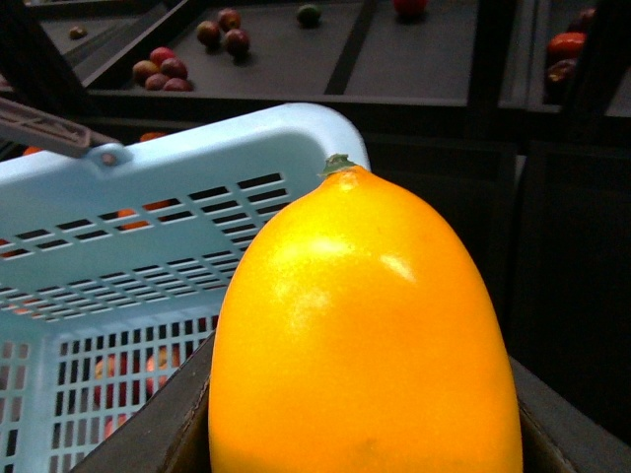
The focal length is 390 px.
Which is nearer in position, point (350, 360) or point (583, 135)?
point (350, 360)

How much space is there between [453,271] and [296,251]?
0.088ft

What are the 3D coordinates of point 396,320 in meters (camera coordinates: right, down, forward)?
(0.013, 0.013, 0.062)

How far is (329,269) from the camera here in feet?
0.208

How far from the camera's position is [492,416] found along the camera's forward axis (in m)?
0.062

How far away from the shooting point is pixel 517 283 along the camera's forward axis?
0.490 m

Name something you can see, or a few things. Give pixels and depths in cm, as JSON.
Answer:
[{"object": "smooth yellow-orange mango", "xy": [365, 326], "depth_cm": 6.1}]

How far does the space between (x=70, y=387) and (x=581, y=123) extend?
0.747 m

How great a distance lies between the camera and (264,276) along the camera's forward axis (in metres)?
0.067

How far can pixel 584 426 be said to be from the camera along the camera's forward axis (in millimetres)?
66

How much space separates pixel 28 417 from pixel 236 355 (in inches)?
15.31

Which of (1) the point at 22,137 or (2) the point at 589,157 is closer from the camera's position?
(1) the point at 22,137

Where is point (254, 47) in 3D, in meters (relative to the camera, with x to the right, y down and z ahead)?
(-0.188, -0.592, 1.194)

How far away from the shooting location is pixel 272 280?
0.066m

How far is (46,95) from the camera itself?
94.0 cm

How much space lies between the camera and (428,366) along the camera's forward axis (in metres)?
0.061

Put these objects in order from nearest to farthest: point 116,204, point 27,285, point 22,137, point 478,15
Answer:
point 22,137
point 116,204
point 27,285
point 478,15

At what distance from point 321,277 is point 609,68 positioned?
0.665 meters
